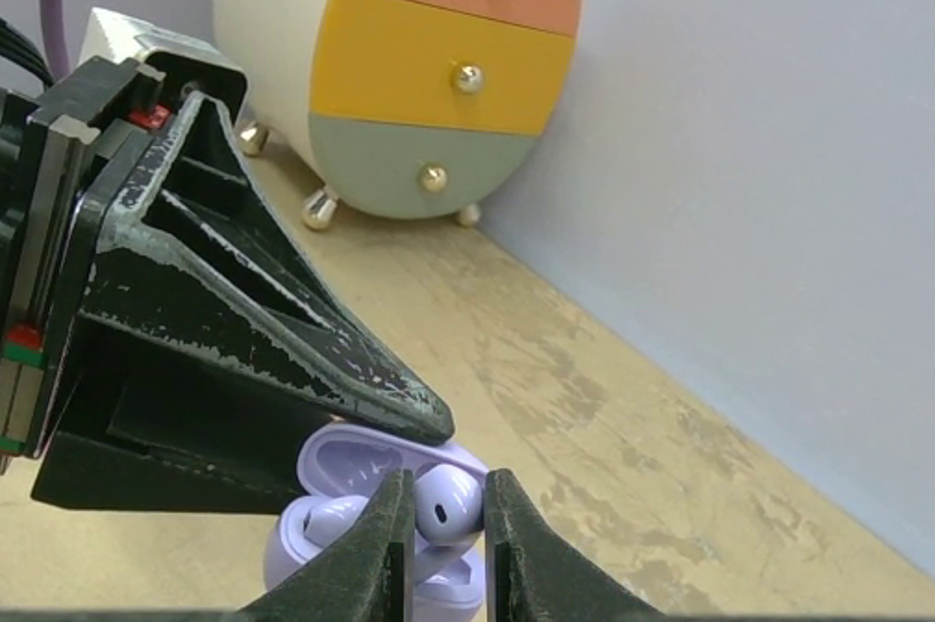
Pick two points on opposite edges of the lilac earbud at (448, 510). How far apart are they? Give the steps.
Real size: about 1.6 cm
Edges: (448, 465), (448, 545)
Apparent size = 545 - 465 = 80 px
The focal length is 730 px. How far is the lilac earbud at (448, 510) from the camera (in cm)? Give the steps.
Depth = focal length * real size / apparent size = 730 * 1.6 / 80 = 14.6 cm
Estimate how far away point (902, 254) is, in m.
0.473
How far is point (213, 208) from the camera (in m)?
0.184
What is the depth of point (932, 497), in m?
0.495
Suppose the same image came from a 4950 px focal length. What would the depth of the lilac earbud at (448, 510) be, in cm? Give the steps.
Depth = focal length * real size / apparent size = 4950 * 1.6 / 80 = 99.0 cm
